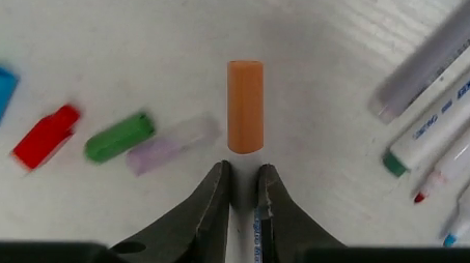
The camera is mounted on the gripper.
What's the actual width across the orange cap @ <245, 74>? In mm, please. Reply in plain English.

In reality, the orange cap @ <245, 74> is 11 millimetres wide.

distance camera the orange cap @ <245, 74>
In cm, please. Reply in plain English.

The camera sees the orange cap @ <245, 74> at a depth of 13.0 centimetres.

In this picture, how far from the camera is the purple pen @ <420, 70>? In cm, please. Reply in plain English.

The distance from the camera to the purple pen @ <420, 70> is 16.4 centimetres.

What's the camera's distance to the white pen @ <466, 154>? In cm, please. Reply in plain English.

From the lens, the white pen @ <466, 154> is about 16.6 centimetres away.

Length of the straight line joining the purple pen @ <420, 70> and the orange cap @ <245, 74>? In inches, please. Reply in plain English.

The Euclidean distance from the purple pen @ <420, 70> to the orange cap @ <245, 74> measures 3.1 inches.

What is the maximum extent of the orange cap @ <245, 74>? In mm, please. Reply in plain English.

The overall length of the orange cap @ <245, 74> works out to 31 millimetres.

